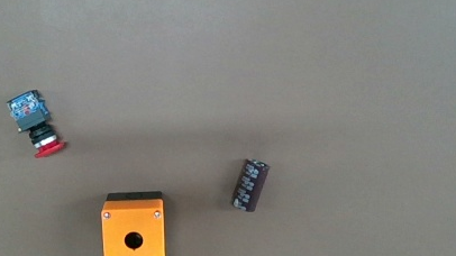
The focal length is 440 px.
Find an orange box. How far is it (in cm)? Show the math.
Pixel: (133, 217)
Edge pixels: (103, 232), (164, 231)
Size in pixels = √((164 - 103)² + (232 - 231)²) = 61 px
Actual size ≈ 7.2 cm
Depth = focal length · actual size / size in pixels = 440 · 7.2 / 61 = 51.9 cm
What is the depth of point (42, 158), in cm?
55.3
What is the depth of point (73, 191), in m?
0.56
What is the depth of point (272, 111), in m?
0.55
